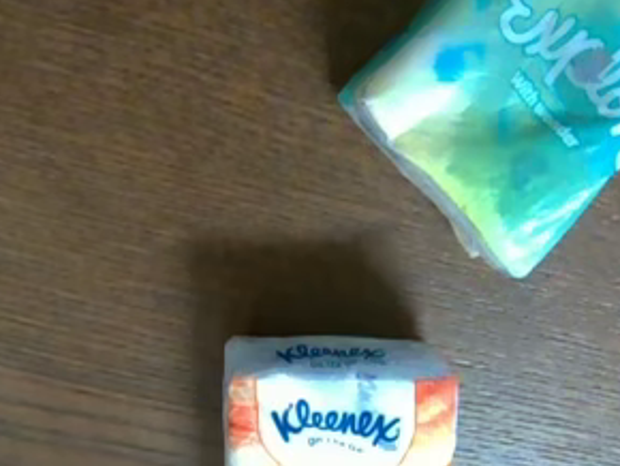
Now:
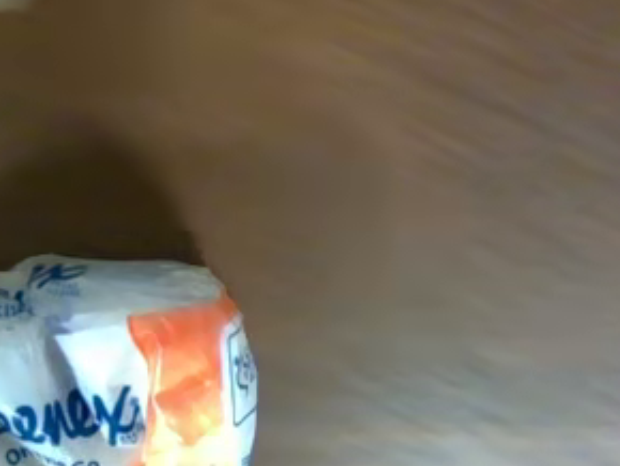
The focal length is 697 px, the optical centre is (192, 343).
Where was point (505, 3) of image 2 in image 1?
out of view
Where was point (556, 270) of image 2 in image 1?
out of view
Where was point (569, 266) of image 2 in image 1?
out of view
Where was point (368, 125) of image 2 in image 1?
out of view
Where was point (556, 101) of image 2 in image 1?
out of view
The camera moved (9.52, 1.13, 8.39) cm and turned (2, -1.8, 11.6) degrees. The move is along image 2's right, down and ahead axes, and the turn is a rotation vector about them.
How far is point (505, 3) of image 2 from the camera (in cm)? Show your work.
Match in image 1: out of view, so can't triangulate
Depth by eye ≈ 8.7 cm
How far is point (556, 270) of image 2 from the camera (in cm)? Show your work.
Match in image 1: out of view, so can't triangulate
Depth by eye ≈ 9.9 cm
